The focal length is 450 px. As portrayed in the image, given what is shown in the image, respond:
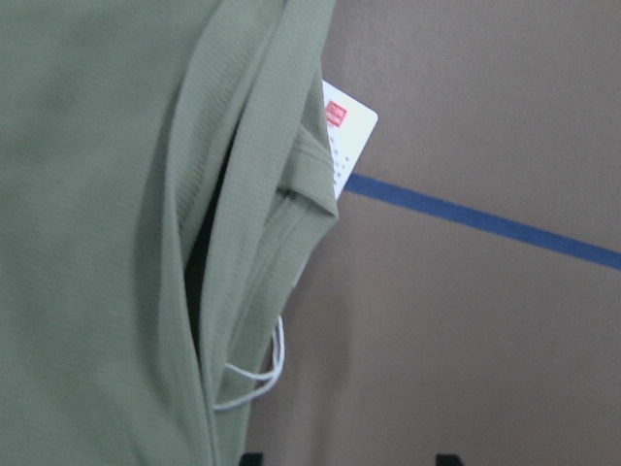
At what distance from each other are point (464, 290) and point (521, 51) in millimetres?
155

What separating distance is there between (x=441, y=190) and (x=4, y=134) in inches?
8.32

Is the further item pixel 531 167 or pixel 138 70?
pixel 531 167

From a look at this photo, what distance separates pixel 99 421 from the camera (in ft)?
0.620

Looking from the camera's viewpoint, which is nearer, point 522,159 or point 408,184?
point 408,184

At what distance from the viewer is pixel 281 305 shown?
0.212 meters

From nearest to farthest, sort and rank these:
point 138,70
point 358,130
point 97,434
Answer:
point 97,434
point 138,70
point 358,130

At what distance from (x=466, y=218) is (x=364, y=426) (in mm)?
120

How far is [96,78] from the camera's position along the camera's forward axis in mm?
210

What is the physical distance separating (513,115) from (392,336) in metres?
0.151

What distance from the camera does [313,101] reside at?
0.233m

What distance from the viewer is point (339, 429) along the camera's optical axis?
0.690ft

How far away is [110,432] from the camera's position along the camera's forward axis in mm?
188

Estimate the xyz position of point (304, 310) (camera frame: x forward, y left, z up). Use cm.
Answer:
(21.4, 0.4, -3.8)

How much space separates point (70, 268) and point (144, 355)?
52mm

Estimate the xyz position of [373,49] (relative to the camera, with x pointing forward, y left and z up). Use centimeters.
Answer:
(24.9, -3.4, 10.1)

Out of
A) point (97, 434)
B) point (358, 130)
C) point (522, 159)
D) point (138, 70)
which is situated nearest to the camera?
point (97, 434)

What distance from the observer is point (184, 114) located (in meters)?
0.214

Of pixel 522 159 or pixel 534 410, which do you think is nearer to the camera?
pixel 534 410

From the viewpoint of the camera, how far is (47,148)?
8.04 inches

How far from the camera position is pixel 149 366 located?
0.636 feet

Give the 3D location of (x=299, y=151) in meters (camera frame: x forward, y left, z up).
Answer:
(0.227, 0.006, 0.040)

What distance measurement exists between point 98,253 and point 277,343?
90 millimetres
